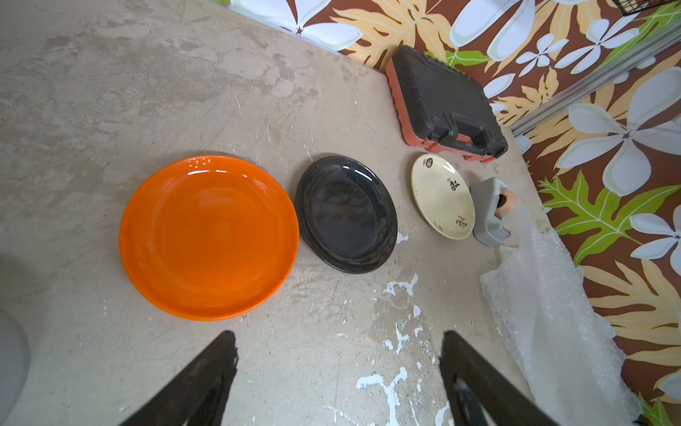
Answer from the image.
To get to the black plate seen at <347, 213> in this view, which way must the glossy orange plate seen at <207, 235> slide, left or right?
Right
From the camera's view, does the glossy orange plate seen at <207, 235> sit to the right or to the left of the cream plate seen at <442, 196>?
Left
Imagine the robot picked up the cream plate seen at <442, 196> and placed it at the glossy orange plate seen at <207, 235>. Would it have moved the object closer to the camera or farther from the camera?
Closer
